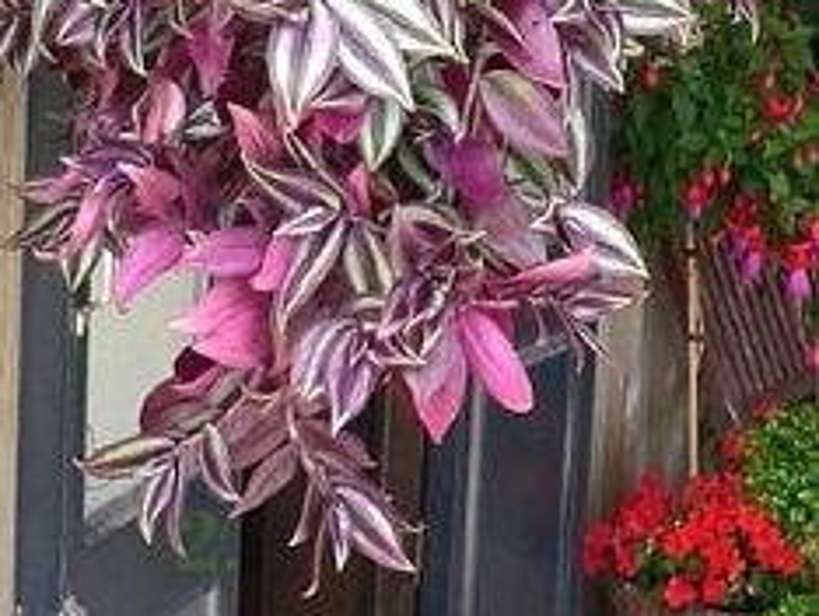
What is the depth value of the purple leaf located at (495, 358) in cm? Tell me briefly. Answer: It's roughly 169 cm from the lens.
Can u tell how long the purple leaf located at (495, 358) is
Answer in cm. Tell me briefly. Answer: Around 6 cm, longest side.
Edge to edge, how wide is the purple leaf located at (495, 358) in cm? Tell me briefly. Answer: Around 2 cm, I'd say.
